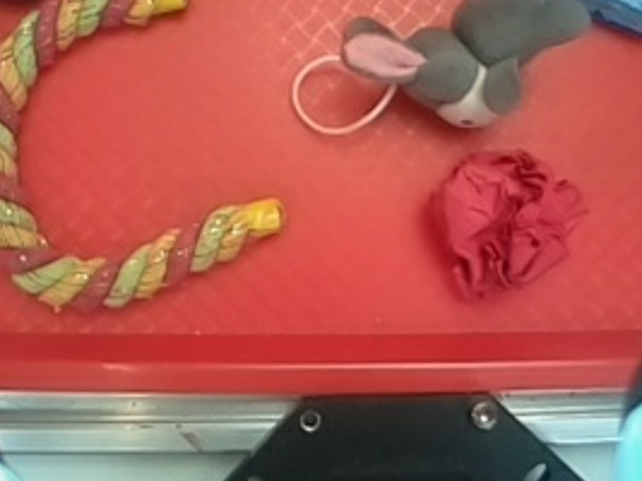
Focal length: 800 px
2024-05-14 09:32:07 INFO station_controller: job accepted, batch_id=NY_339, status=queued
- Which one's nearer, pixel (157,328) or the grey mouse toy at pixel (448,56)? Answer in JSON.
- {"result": "grey mouse toy at pixel (448,56)"}
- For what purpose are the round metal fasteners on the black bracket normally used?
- Holding parts together
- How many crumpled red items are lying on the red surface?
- There is one crumpled red item.
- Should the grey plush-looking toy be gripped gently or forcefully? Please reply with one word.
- Gently
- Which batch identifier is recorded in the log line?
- NY_339
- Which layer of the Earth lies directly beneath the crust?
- The mantle
